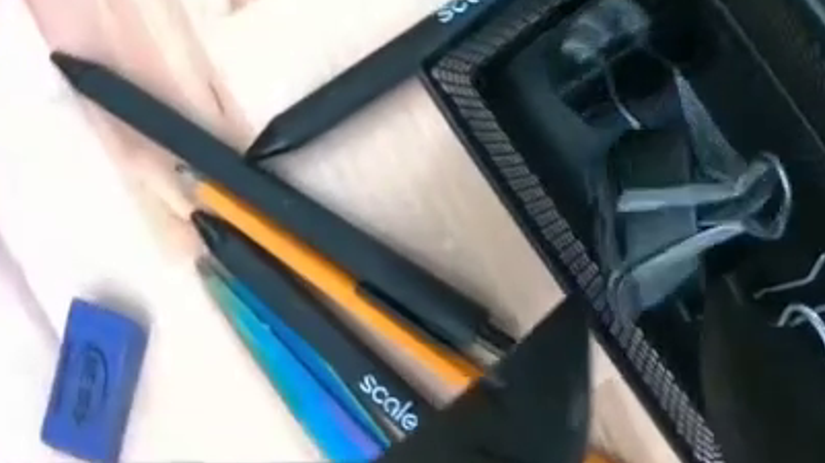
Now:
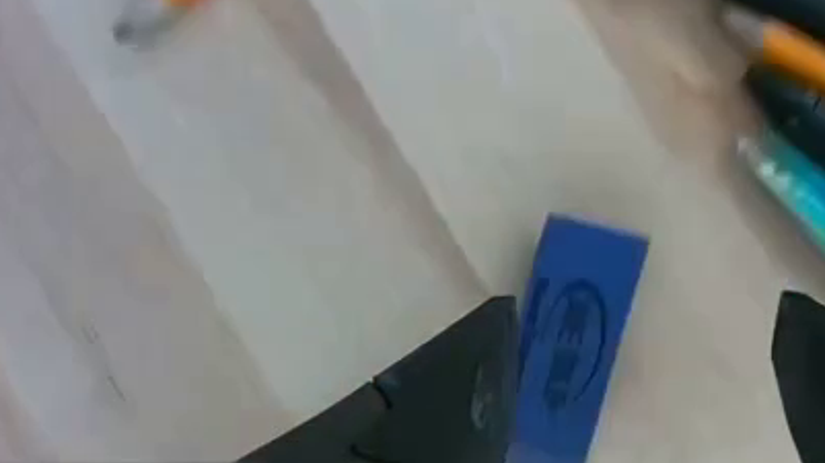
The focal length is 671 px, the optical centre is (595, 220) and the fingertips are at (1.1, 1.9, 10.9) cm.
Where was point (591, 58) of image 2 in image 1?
[116, 188]
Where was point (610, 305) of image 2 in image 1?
[109, 362]
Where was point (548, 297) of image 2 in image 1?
[73, 353]
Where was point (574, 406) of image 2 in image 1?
[91, 421]
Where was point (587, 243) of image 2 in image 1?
[91, 321]
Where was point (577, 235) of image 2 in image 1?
[91, 312]
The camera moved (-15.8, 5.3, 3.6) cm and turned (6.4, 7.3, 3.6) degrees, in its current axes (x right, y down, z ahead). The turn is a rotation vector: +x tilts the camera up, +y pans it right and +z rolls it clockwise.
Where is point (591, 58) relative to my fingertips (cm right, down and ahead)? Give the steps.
Same point in image 1: (116, 188)
Lens distortion: small
With the camera's turn undone = (116, 188) rotated by (-6.4, -7.3, -3.6) degrees = (-28, 300)
Disparity in x = -28 - 591 = -619 px
Pixels from centre = -28 - 595 = -623 px
Depth = (focal length * move right - pixels from centre * move ahead) / disparity = (671 * (-15.8) - (-623) * 3.6) / (-619) = (-10601.8 - (-2242.8)) / (-619) = -8359 / (-619) = 13.5 cm
Right of the camera = (x - centre x) * depth / focal length = (591 - 595) * 13.5 / 671 = -0.1 cm
Down from the camera = (y - centre y) * depth / focal length = (58 - 220) * 13.5 / 671 = -3.3 cm
From the fingertips = (right, down, depth) - fingertips = (-0.1, -3.3, 13.5) - (1.1, 1.9, 10.9) = (-1.2, -5.2, 2.6) cm
Between the fingers? no
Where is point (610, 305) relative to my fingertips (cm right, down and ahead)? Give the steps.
Same point in image 1: (109, 362)
Lens distortion: small
With the camera's turn undone = (109, 362) rotated by (-6.4, -7.3, -3.6) degrees = (-43, 502)
Disparity in x = -43 - 610 = -653 px
Pixels from centre = -43 - 595 = -638 px
Depth = (focal length * move right - pixels from centre * move ahead) / disparity = (671 * (-15.8) - (-638) * 3.6) / (-653) = (-10601.8 - (-2296.8)) / (-653) = -8305 / (-653) = 12.7 cm
Right of the camera = (x - centre x) * depth / focal length = (610 - 595) * 12.7 / 671 = 0.3 cm
Down from the camera = (y - centre y) * depth / focal length = (305 - 220) * 12.7 / 671 = 1.6 cm
From the fingertips = (right, down, depth) - fingertips = (0.3, 1.6, 12.7) - (1.1, 1.9, 10.9) = (-0.8, -0.3, 1.8) cm
Between the fingers? no
